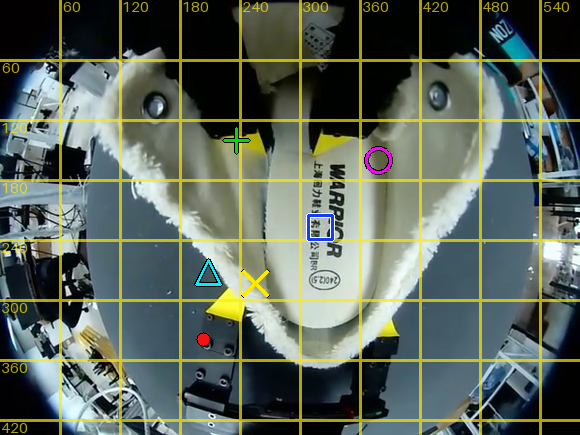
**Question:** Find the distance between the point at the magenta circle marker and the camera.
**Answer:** 9.3cm

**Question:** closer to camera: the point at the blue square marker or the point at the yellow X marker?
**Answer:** the point at the yellow X marker

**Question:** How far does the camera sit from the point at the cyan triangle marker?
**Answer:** 12.5cm

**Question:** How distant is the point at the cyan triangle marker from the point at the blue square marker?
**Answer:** 8.5cm

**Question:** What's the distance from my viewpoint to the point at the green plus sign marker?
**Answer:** 8.7cm

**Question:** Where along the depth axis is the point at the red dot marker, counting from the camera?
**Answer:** 8.4cm

